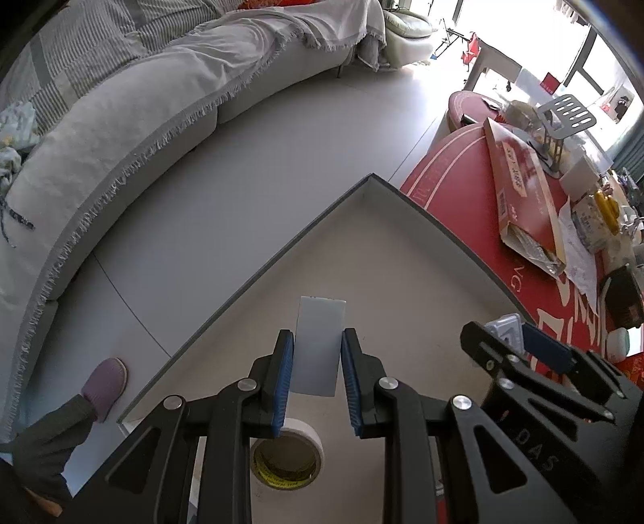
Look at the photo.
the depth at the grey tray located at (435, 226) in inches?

7.2 inches, roughly.

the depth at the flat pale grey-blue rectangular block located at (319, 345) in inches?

4.5 inches, roughly.

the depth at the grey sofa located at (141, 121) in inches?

15.3 inches, roughly.

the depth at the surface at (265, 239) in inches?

27.5 inches, roughly.

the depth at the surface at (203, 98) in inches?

19.3 inches, roughly.

